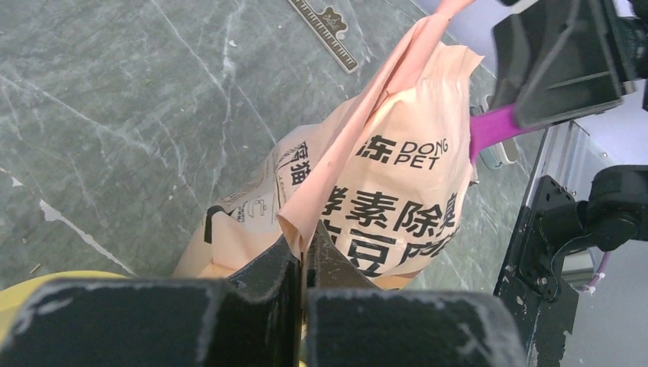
Question: I'm trying to figure out if pixel column 509, row 62 or pixel column 456, row 76 is closer to the camera. Which?
Answer: pixel column 456, row 76

Question: Depth to pixel column 550, row 46, please. Roughly is fine.
Answer: approximately 9 inches

Question: How far is pixel column 536, row 218 from where the picture was taken? Roughly is fine.
Answer: approximately 19 inches

